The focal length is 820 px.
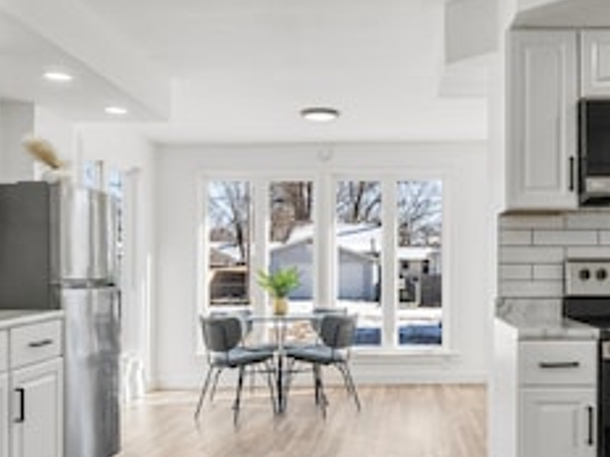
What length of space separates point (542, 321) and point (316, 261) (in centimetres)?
448

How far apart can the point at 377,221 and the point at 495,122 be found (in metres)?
4.04

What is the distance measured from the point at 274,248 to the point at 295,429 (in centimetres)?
259

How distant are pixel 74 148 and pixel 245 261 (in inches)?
90.8

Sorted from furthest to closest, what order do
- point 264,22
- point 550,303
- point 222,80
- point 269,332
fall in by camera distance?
point 269,332 → point 222,80 → point 264,22 → point 550,303

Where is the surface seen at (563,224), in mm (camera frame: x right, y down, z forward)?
(1150, -17, 3507)

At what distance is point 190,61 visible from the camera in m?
4.99

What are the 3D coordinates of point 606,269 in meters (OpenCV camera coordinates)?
(1.32, 0.18, 3.45)

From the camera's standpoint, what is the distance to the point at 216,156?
784 centimetres

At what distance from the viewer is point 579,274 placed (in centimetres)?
346

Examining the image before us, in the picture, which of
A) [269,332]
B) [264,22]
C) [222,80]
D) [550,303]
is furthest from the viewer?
[269,332]

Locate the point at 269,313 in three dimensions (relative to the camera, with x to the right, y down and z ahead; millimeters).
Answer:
(-294, 788, 7544)

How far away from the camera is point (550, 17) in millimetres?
3088

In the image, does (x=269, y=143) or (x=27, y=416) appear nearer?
(x=27, y=416)

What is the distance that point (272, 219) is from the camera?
25.6 feet

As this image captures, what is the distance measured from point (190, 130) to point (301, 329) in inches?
81.3

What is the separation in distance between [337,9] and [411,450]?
101 inches

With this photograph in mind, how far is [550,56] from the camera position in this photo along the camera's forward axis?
3232mm

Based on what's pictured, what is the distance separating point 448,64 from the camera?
388 centimetres

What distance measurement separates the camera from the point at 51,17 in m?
3.66

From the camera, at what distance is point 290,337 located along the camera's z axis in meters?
7.63

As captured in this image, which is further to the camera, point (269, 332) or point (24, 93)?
point (269, 332)

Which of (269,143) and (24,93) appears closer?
(24,93)
